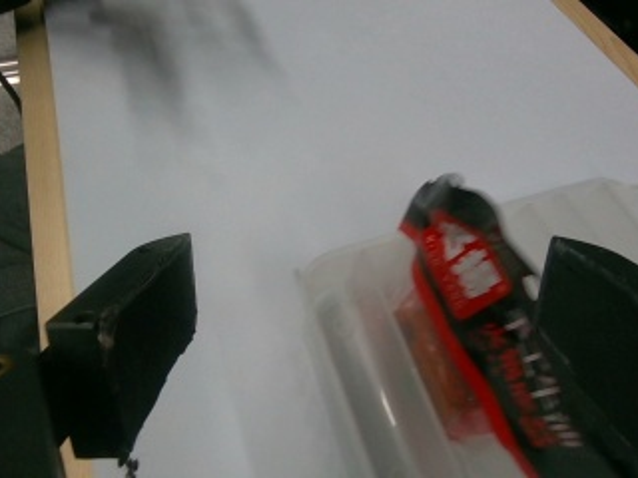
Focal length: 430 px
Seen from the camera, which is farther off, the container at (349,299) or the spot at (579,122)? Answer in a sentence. Of the container at (349,299) and the spot at (579,122), the one with the larger depth is the spot at (579,122).
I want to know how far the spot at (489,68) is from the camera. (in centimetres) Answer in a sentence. The spot at (489,68) appears at a camera distance of 40.1 centimeters.
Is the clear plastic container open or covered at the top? Open
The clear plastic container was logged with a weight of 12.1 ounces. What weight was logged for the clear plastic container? 12.1 ounces
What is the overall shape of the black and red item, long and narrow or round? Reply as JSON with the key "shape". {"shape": "long and narrow"}
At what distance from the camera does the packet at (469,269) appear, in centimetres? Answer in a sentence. The distance between the lens and the packet at (469,269) is 16.5 centimeters.
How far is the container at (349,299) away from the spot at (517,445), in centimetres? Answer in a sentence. The distance separating the container at (349,299) and the spot at (517,445) is roughly 13.8 centimeters.
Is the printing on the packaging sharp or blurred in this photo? Blurred
